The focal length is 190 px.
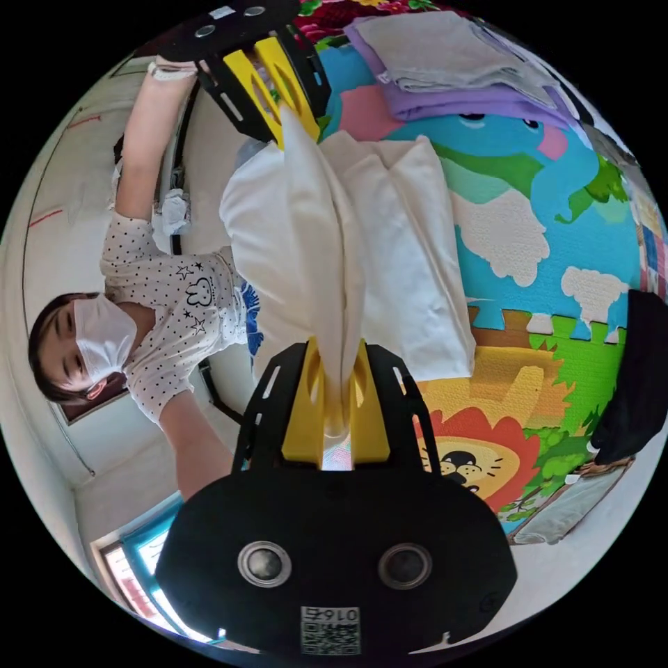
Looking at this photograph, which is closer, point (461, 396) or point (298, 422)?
point (298, 422)

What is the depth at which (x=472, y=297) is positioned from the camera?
214mm

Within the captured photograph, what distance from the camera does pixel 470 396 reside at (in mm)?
249

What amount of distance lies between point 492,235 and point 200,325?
2.145 feet

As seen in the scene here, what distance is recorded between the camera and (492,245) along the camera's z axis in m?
0.181

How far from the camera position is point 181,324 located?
417 mm

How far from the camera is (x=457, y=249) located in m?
0.205

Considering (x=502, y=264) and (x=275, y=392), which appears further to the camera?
(x=502, y=264)

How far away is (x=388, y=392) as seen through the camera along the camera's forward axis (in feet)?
0.261

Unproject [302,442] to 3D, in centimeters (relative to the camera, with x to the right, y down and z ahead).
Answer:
(-1.2, 3.6, 6.3)

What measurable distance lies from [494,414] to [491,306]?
0.171 m

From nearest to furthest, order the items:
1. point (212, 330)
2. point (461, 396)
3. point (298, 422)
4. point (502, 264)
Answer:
1. point (298, 422)
2. point (502, 264)
3. point (461, 396)
4. point (212, 330)

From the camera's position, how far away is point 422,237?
18.5 centimetres

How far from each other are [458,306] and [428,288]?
0.155 ft

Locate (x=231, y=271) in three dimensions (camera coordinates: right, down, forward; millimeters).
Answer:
(-345, -228, 573)

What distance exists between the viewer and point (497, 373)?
0.724ft

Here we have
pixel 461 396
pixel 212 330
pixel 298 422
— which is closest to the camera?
pixel 298 422

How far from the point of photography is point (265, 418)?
69mm

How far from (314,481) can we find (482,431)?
344mm

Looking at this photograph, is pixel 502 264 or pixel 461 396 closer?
pixel 502 264

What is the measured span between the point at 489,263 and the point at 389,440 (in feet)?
0.834

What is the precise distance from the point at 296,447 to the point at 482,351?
0.274m

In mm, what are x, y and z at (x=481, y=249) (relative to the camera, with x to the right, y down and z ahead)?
(184, -114, 190)
